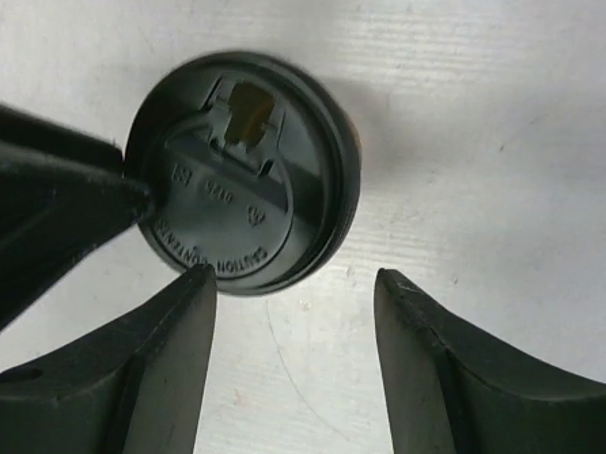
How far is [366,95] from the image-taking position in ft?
0.858

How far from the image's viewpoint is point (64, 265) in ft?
0.554

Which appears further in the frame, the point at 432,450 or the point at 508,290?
the point at 508,290

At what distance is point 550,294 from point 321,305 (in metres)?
0.116

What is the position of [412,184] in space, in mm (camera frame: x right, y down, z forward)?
(54, -21, 265)

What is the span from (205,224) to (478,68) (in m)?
0.147

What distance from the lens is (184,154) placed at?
0.187 meters

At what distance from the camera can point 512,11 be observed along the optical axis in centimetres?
23.4

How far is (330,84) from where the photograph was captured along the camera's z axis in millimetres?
266

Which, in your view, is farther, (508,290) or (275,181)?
(508,290)

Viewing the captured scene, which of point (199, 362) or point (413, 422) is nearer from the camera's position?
point (413, 422)

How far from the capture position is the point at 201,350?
0.428 feet

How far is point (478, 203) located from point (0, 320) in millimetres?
205

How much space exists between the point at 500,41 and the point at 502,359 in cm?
19.6

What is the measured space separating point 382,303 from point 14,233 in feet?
0.347

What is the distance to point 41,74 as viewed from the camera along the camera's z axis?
0.314m

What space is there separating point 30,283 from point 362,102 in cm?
17.0

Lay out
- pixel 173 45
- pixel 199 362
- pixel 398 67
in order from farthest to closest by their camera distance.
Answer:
pixel 173 45 > pixel 398 67 > pixel 199 362

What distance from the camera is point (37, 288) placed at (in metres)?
0.162

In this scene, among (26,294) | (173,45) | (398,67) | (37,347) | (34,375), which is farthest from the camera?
(37,347)

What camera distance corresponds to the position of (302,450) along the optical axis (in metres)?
0.321

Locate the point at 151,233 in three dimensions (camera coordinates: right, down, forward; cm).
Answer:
(-5.6, 0.2, 20.0)

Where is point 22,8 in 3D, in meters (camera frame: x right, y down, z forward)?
(-0.165, -0.128, 0.307)
